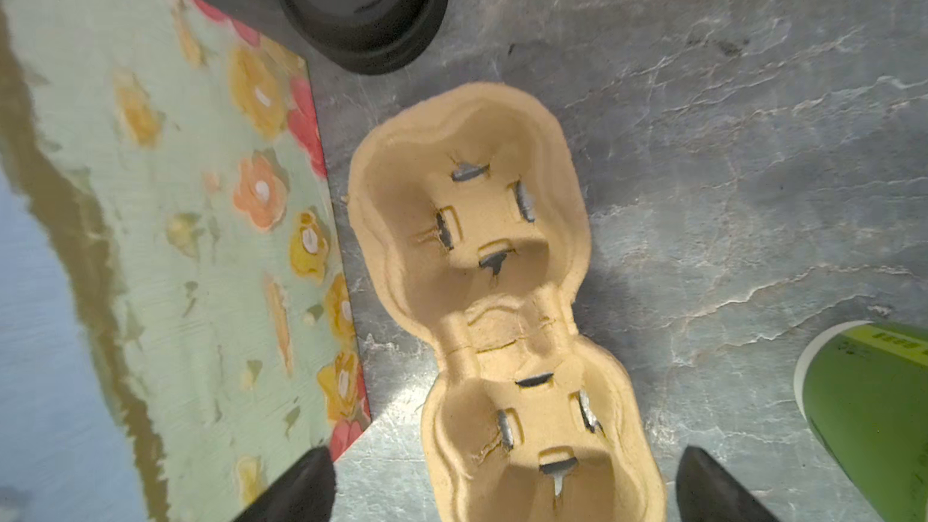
Input: Would a line sliding down from the top of the photo reach the takeout coffee at (894, 412) before the cup carrier at (501, 331)?
(A) no
(B) yes
Output: (A) no
Input: Which has less clearance from the photo's top edge, the cup carrier at (501, 331) or the takeout coffee at (894, 412)?
(A) the takeout coffee
(B) the cup carrier
Output: (B) the cup carrier
Input: Coming at the takeout coffee at (894, 412) from the side opposite the gripper: is that from the left or right in the image?
(A) right
(B) left
Output: (A) right
Input: If the robot's leftward approach in the camera view was meant to end in line with the takeout coffee at (894, 412), which error did it make, stopped short or overshot?
(A) stopped short
(B) overshot
Output: (B) overshot
